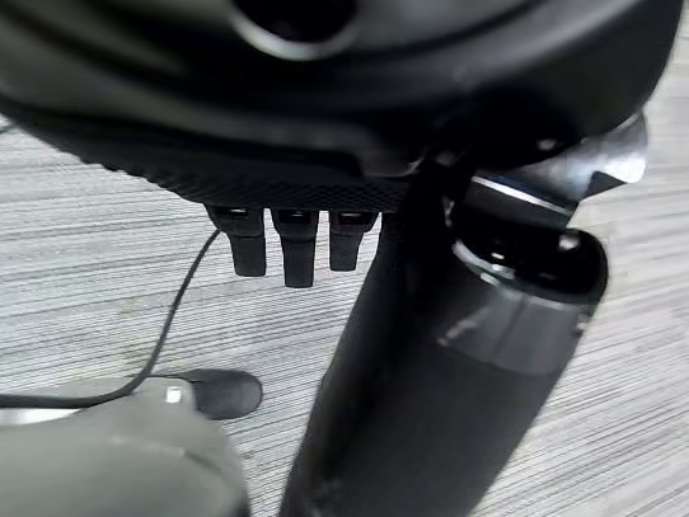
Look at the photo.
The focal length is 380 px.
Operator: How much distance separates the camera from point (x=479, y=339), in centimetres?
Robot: 6.5cm
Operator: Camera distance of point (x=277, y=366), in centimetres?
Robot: 56.2cm
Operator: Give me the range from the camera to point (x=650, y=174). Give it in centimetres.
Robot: 91.9cm
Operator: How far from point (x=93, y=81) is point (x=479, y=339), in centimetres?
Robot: 7.0cm
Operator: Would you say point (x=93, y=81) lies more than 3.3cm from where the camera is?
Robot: yep
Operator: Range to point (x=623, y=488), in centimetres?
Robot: 72.3cm
